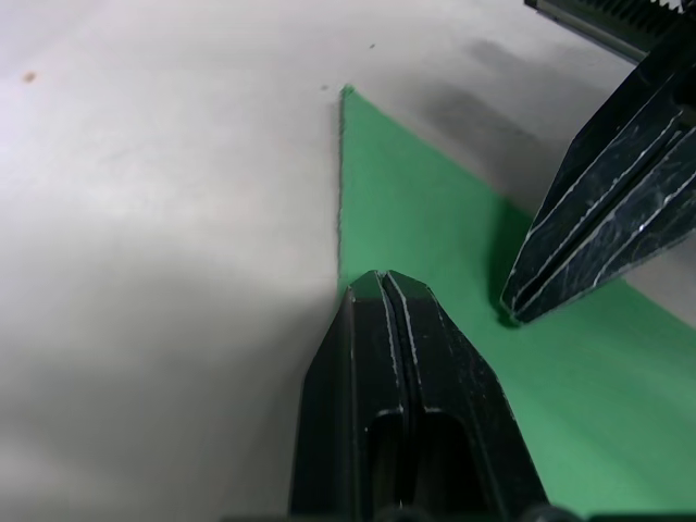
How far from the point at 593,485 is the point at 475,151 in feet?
0.300

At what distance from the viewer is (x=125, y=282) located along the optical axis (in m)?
0.106

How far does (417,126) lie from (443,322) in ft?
0.266

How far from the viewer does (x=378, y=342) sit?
2.63 inches

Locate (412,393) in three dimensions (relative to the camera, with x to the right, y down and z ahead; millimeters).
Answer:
(9, 19, 61)

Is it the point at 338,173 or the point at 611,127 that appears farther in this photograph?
the point at 338,173

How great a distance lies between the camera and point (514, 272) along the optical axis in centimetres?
9.9

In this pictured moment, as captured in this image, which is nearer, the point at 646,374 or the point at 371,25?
the point at 646,374

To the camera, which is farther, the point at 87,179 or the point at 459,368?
the point at 87,179

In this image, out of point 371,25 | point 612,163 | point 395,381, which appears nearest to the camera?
point 395,381

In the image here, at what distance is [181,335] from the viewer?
3.88 inches

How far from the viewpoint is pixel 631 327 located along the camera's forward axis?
0.347 feet

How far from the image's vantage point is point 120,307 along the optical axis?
102mm

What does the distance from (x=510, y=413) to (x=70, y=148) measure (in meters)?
0.139

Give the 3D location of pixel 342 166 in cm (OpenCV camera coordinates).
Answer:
(-0.2, -2.7, 12.3)

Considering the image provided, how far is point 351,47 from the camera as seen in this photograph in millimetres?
154

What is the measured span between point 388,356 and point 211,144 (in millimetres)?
94

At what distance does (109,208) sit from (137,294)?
3.0 cm

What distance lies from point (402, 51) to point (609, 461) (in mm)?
139

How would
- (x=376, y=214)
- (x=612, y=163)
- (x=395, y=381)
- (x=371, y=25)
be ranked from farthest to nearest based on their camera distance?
(x=371, y=25), (x=376, y=214), (x=612, y=163), (x=395, y=381)

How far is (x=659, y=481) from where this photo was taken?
0.284 feet

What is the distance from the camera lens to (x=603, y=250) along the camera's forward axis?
8.6 cm

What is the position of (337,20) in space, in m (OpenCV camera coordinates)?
(-0.004, -0.092, 0.163)
